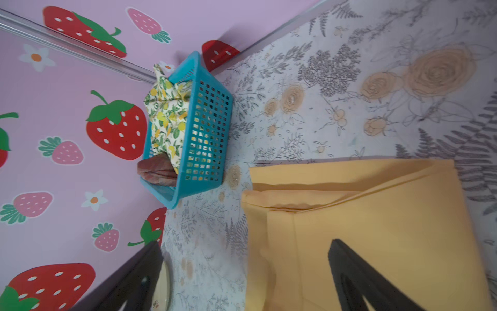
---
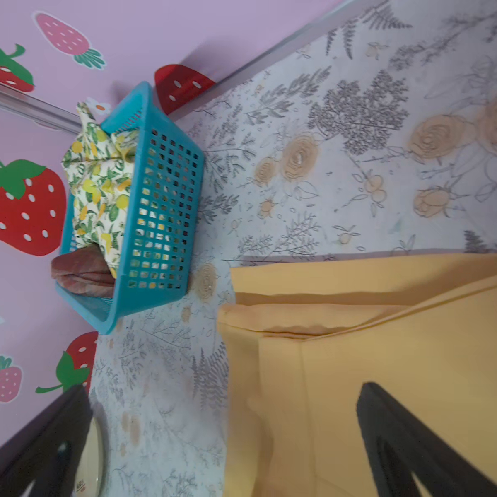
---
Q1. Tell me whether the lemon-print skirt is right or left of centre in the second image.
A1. Left.

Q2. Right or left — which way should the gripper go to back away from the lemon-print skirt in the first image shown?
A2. Right.

